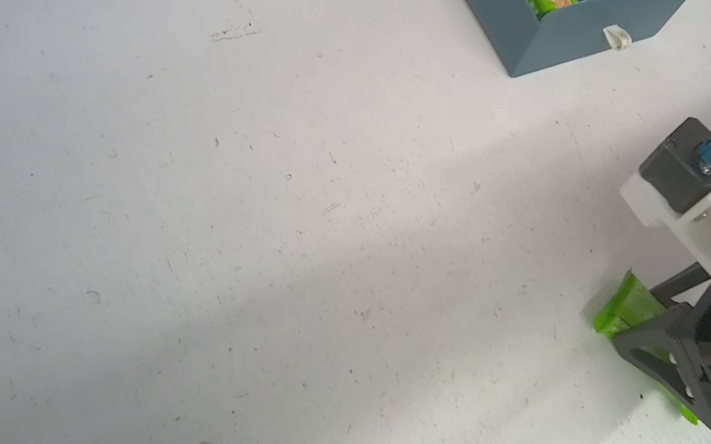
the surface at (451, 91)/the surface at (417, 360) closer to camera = surface at (417, 360)
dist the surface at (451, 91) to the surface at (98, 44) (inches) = 9
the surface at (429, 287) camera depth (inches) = 13
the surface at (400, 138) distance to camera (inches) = 14
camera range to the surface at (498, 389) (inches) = 12
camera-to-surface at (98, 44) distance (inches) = 14
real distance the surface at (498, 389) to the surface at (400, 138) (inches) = 7
